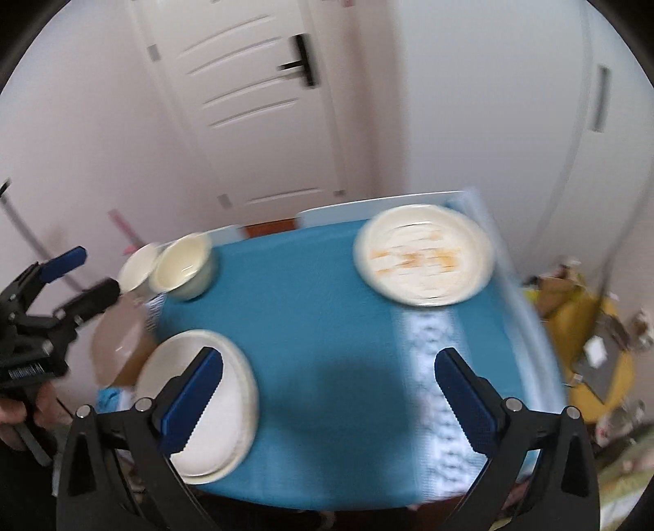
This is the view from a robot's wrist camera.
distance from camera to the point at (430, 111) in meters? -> Approximately 0.377 metres.
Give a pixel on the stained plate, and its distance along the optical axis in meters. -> (425, 255), 0.337 metres
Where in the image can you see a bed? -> Bed not found.
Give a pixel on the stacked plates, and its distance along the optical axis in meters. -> (229, 392), 0.267 metres
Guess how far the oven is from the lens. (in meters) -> Not in the image.
